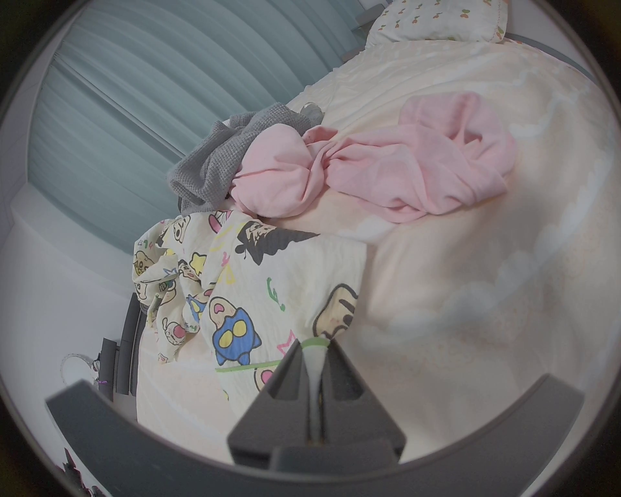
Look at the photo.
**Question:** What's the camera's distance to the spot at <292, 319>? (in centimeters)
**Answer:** 8.2

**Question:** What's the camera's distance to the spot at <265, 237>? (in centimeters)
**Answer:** 10.2

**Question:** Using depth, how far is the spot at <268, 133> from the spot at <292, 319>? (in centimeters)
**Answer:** 15.6

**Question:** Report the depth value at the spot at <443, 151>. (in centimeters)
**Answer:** 7.0

